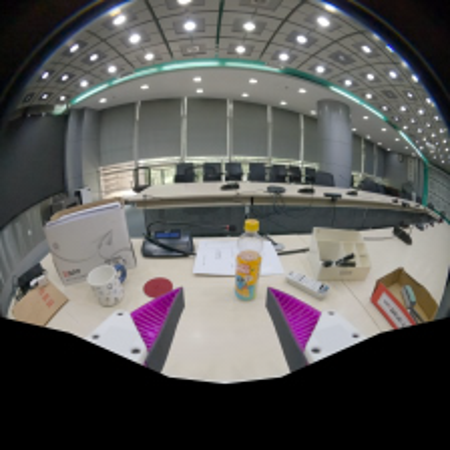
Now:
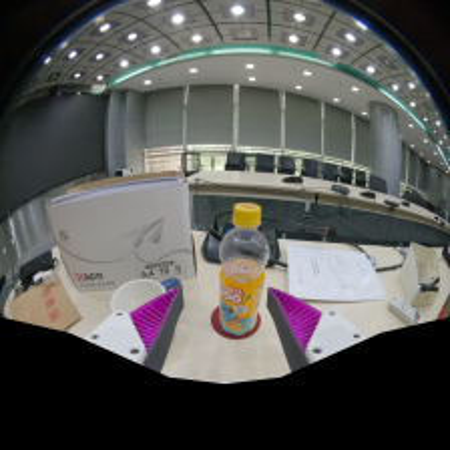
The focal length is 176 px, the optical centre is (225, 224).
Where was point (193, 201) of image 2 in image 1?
[144, 215]
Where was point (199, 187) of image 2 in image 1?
[147, 203]
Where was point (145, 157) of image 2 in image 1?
[101, 175]
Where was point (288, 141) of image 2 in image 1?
[235, 148]
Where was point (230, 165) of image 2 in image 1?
[179, 177]
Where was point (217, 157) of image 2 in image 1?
[167, 170]
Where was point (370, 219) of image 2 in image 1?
[312, 213]
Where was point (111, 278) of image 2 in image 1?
[85, 271]
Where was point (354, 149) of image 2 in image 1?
[303, 148]
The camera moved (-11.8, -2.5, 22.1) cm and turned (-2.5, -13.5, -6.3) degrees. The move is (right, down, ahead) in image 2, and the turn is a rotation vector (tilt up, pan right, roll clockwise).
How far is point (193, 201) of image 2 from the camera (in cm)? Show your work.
Match in image 1: (144, 215)
Lens distortion: too large to triangulate
Depth by eye: about 184.0 cm
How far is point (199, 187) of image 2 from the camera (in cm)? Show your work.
Match in image 1: (147, 203)
Lens distortion: too large to triangulate
Depth by eye: about 158.4 cm
